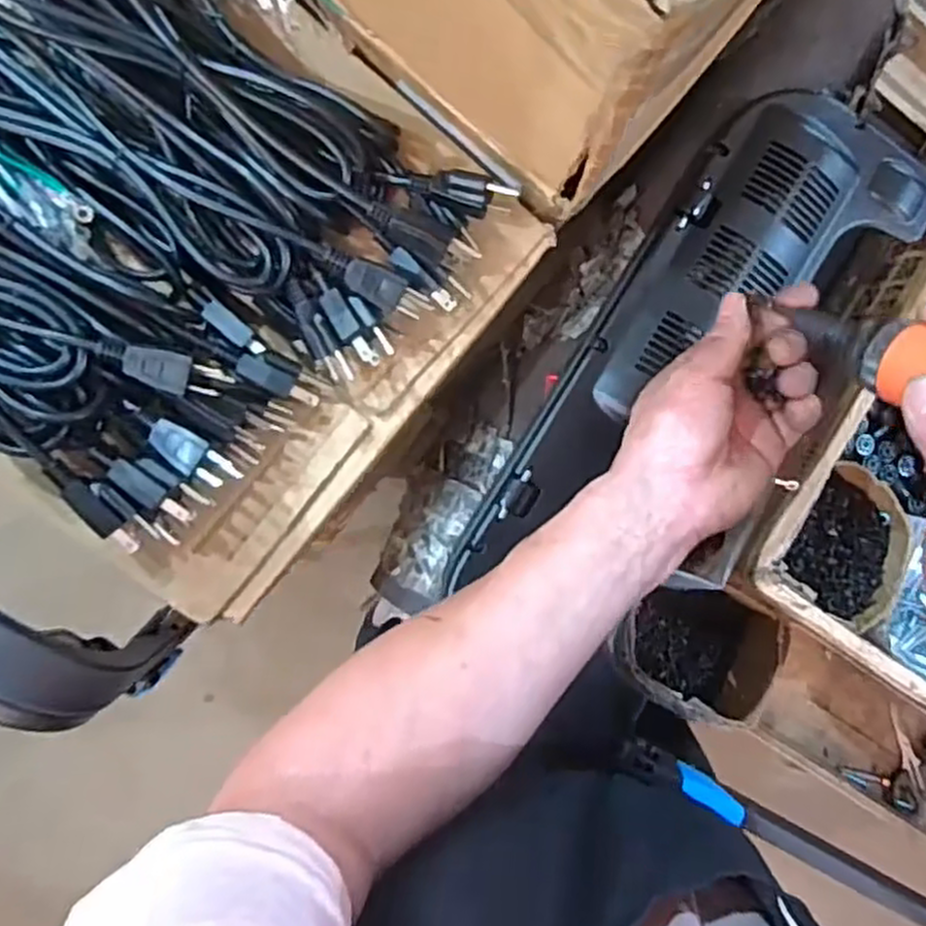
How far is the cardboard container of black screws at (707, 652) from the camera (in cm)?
77.5
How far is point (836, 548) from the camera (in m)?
0.725
